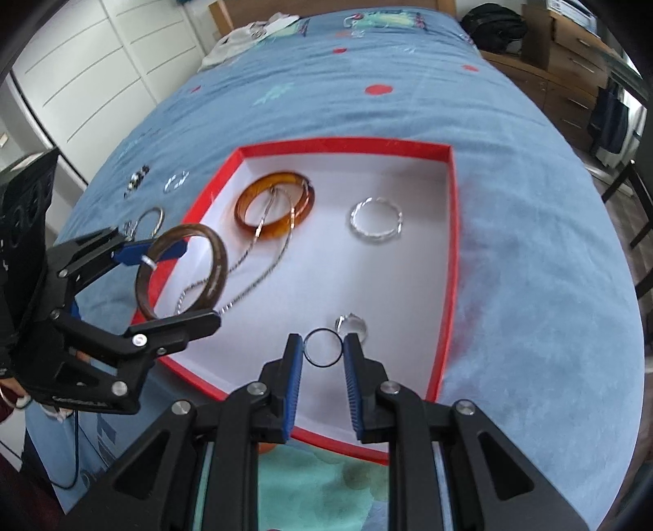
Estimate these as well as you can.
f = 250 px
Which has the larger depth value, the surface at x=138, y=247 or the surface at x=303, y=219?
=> The surface at x=303, y=219.
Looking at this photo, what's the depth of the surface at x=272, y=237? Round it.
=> 20 cm.
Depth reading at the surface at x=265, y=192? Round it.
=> 23 cm.
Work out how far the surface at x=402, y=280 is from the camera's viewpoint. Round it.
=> 16 cm.
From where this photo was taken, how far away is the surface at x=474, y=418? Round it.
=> 6 cm.
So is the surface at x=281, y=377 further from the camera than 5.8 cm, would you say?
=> Yes.
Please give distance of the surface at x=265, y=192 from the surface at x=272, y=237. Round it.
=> 6 cm.
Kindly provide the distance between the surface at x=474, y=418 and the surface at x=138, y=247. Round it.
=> 21 cm.
